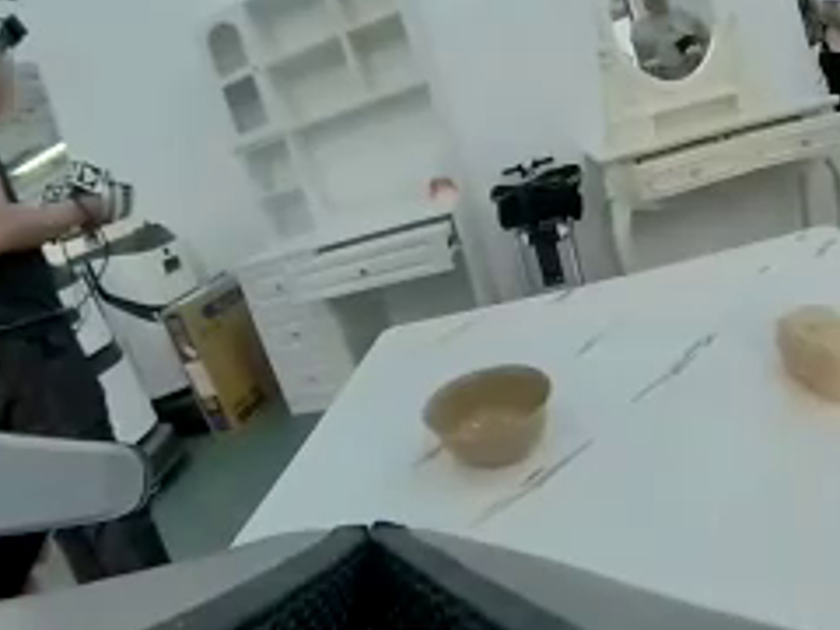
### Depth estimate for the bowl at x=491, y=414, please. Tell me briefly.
The distance from the camera to the bowl at x=491, y=414 is 48.3 cm.

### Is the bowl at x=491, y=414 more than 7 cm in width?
yes

